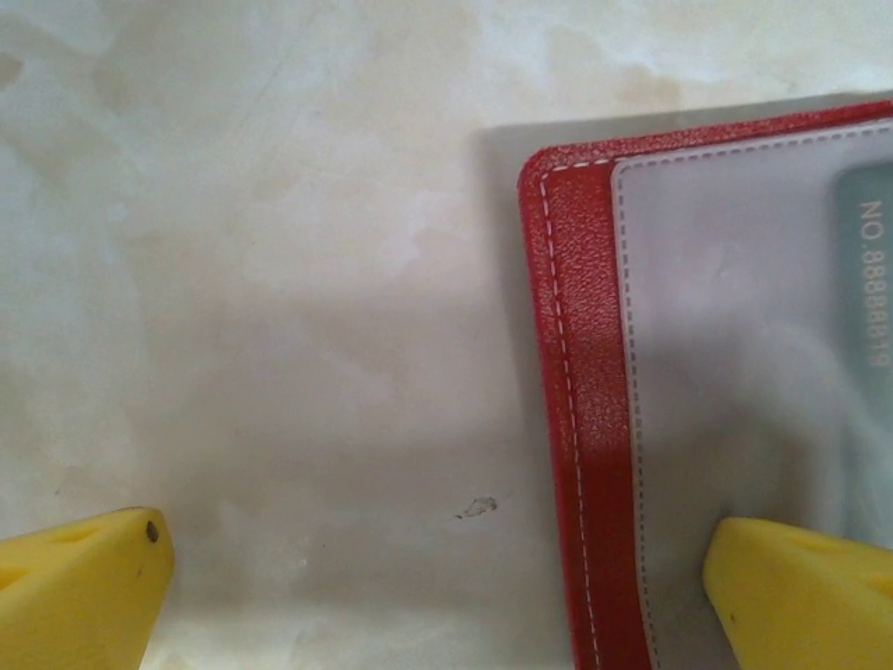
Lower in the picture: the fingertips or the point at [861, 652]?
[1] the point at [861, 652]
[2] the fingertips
1
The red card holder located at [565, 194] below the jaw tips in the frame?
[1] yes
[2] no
2
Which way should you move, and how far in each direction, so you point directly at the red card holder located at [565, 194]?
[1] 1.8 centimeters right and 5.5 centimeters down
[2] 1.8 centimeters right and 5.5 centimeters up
2
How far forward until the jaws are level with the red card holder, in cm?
1.5 centimeters
